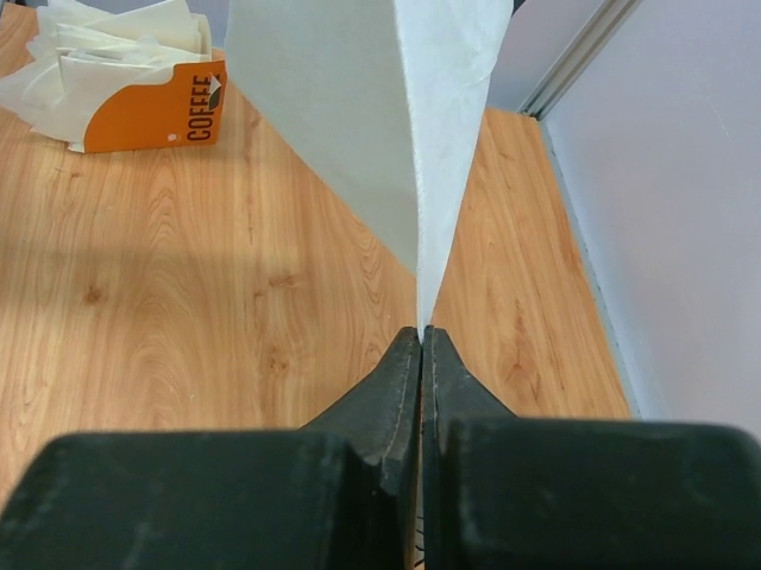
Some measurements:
Q1. Check whether the end effector's approach axis comes within 2 centimetres of the paper seen at (362, 71). Yes or no?
A1. No.

Q2. remaining TCP advance to the paper seen at (362, 71)?
A2. 6.3 centimetres.

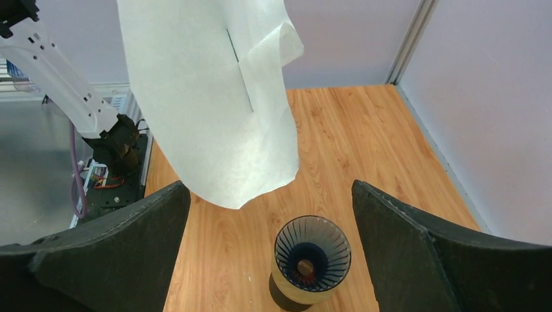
Q3. remaining TCP advance to the paper seen at (211, 99)?
A3. 1.3 centimetres.

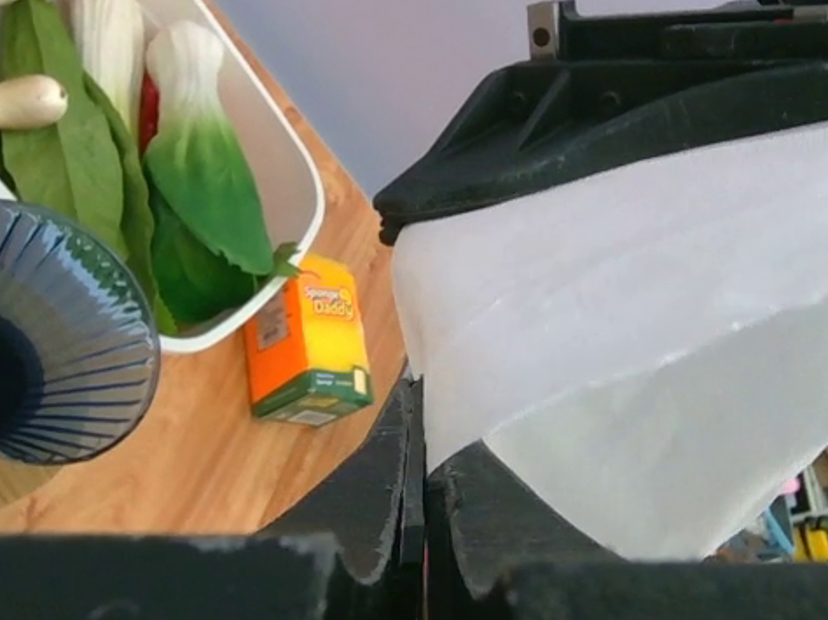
Q4. remaining TCP advance to the blue ribbed cone seen at (13, 306)?
A4. 10.3 centimetres.

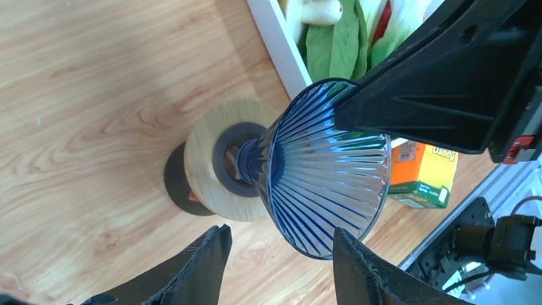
Q5. remaining TCP advance to the blue ribbed cone seen at (315, 167)?
A5. 7.3 centimetres.

